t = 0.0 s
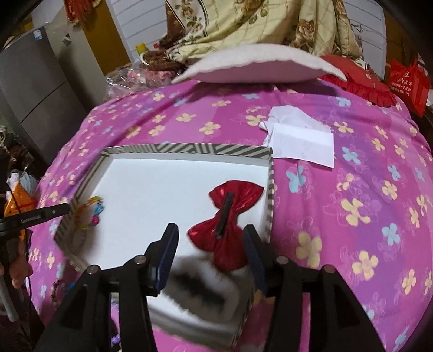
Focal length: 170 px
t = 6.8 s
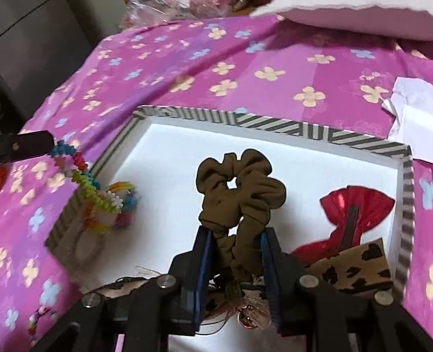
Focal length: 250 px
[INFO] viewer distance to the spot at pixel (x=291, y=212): 21.5 cm
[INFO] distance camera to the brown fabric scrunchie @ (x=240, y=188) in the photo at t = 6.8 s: 12.2 cm
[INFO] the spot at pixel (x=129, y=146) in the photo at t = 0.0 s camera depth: 28.4 cm
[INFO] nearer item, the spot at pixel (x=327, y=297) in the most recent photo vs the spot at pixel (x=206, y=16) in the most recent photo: the spot at pixel (x=327, y=297) in the most recent photo
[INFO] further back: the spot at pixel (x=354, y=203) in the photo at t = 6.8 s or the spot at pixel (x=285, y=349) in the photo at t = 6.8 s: the spot at pixel (x=354, y=203) in the photo at t = 6.8 s
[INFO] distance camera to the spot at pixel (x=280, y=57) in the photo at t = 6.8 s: 37.2 cm
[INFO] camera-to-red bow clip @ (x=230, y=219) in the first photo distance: 17.7 cm
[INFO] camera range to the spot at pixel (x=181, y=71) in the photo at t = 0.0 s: 67.4 cm
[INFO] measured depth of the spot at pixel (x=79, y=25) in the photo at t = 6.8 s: 109.6 cm
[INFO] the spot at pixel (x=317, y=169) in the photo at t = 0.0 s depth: 20.1 cm
